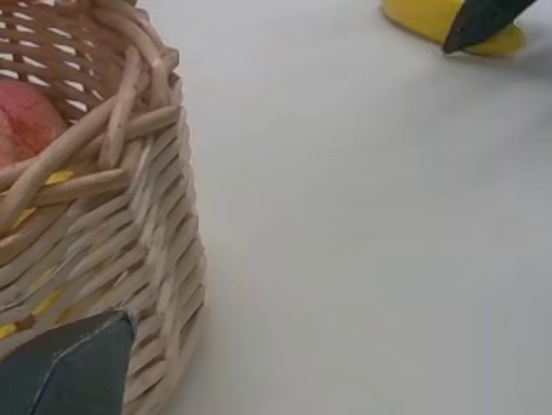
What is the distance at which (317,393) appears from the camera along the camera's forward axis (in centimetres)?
21.6

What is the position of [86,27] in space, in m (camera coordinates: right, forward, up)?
(-0.066, 0.247, 0.062)

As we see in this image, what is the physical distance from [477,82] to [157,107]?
28.7cm

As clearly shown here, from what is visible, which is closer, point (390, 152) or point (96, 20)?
point (96, 20)

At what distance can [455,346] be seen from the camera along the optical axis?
0.233 metres

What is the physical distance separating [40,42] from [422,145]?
19.0cm

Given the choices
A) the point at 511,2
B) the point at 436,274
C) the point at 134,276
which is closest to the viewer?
the point at 134,276

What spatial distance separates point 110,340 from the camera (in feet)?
0.301

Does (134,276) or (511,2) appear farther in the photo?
(511,2)

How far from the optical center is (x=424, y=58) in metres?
0.454

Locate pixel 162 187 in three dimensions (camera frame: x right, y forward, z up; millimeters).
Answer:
(-30, 183, 5)

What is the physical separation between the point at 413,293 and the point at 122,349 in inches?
6.98

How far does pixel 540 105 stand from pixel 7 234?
13.10 inches

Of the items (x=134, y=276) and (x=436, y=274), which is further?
(x=436, y=274)

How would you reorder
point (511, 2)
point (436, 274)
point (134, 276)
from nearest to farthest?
point (134, 276) < point (436, 274) < point (511, 2)

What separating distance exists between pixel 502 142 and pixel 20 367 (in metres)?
0.324

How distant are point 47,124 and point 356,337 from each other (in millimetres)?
132

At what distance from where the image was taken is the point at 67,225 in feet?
0.481

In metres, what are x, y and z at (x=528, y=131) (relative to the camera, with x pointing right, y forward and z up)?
(0.135, 0.369, 0.040)

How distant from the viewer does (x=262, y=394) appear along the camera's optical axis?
21.5cm

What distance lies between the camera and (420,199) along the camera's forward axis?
31.4cm

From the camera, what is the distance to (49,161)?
14.0 centimetres

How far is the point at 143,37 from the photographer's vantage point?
0.691ft
